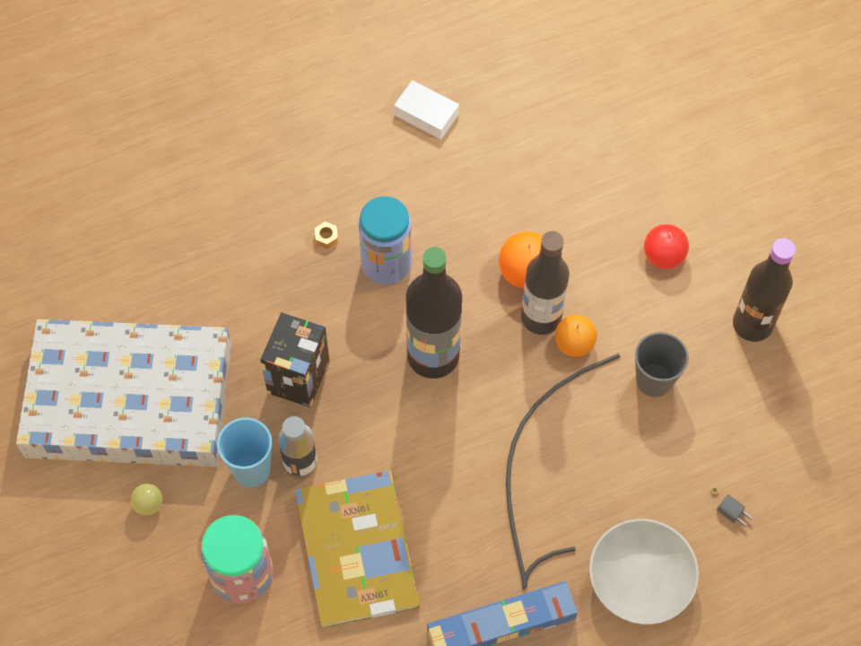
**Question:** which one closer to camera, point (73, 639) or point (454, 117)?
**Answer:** point (73, 639)

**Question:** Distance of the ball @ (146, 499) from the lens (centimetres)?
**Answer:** 227 cm

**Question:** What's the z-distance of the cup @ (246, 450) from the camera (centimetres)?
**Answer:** 232 cm

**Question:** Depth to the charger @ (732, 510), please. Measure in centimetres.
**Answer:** 229 cm

